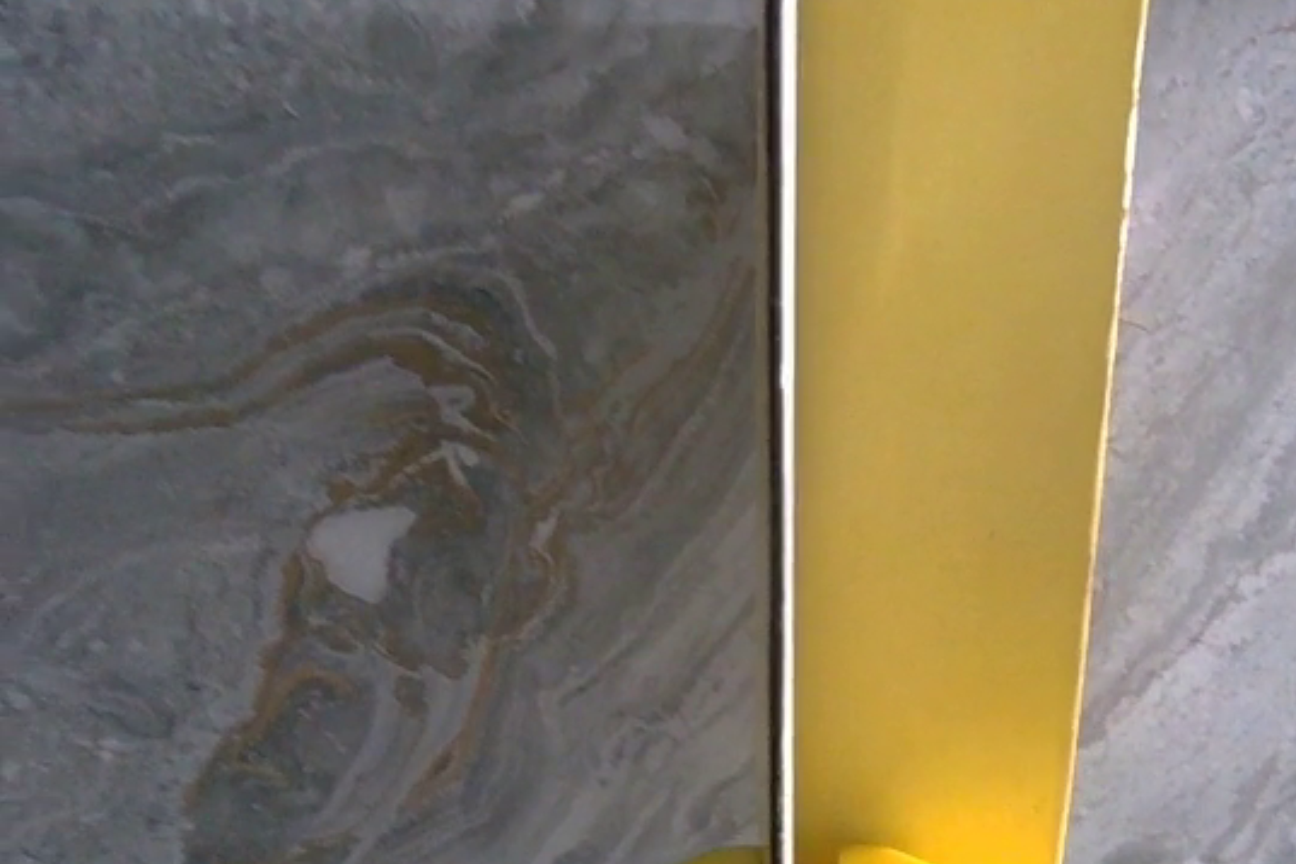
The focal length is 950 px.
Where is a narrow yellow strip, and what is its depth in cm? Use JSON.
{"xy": [966, 95], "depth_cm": 7.3}
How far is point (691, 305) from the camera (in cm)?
19.8
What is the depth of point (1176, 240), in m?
0.219
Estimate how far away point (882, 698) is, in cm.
8.7
